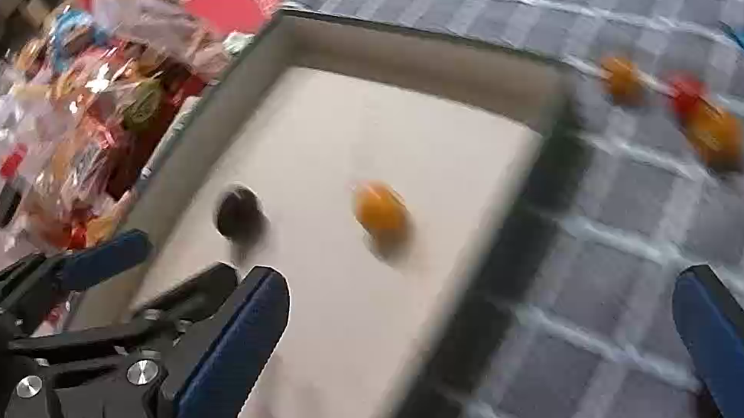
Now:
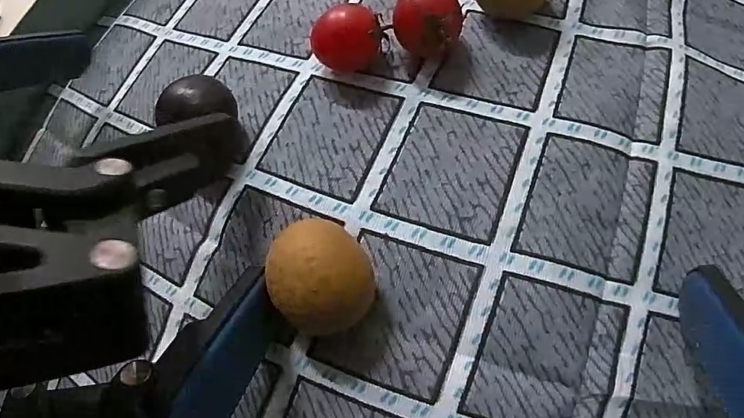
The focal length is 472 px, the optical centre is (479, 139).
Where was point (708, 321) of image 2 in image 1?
on the gripper
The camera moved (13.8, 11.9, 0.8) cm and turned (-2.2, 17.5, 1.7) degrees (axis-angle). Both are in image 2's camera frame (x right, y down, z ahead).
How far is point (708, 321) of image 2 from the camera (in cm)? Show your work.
In image 1: it moves with the camera, so can't triangulate
Depth ≈ 8.9 cm
